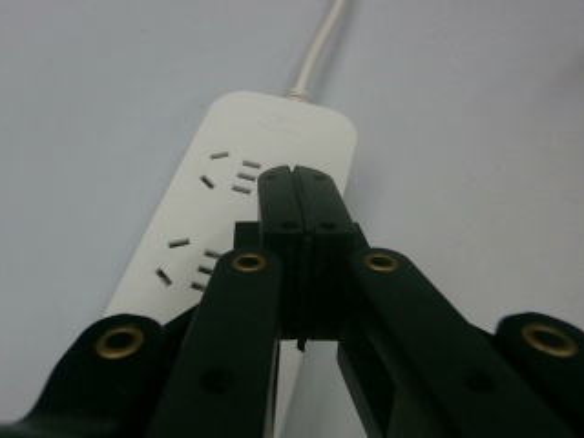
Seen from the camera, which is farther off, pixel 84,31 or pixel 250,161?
pixel 84,31
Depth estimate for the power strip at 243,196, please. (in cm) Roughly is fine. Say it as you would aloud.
sixteen centimetres
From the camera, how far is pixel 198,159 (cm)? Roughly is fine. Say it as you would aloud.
seventeen centimetres
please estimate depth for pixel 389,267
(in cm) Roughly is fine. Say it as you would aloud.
eight centimetres
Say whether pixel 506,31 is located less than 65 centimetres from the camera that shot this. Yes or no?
yes
